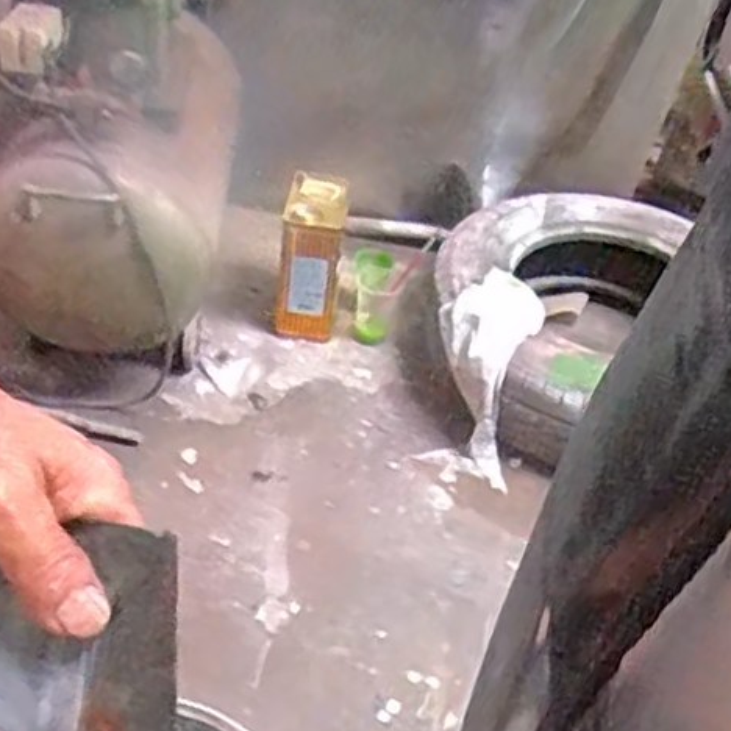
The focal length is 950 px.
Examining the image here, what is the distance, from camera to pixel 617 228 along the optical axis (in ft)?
5.78

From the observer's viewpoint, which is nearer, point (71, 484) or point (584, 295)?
point (71, 484)

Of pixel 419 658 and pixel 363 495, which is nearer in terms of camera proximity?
pixel 419 658

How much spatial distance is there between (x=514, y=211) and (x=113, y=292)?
76.3cm

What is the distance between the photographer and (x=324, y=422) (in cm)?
156.3

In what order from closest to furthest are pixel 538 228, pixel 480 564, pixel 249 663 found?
pixel 249 663 → pixel 480 564 → pixel 538 228

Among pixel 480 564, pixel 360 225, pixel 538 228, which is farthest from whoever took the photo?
pixel 360 225

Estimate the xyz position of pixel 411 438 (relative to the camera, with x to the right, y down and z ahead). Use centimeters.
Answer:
(7.5, 11.8, 155.0)

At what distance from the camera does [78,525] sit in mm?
354

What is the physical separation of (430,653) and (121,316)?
2.124ft

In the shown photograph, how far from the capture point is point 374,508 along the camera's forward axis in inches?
57.33

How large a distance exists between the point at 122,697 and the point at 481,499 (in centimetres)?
116.5

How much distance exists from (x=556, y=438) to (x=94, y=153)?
784 mm

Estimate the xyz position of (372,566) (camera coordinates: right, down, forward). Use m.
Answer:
(0.010, 0.290, 1.388)

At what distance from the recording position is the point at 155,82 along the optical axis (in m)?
1.27

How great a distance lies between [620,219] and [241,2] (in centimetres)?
79.9

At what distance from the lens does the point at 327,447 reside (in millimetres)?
1536

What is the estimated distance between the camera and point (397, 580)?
4.461 ft

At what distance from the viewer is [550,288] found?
73.47 inches

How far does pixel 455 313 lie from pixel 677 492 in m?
1.29

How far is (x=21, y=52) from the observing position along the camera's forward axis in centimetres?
114.0

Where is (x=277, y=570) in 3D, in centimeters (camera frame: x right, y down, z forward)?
(-12.4, 28.8, 134.6)

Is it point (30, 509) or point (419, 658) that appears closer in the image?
point (30, 509)
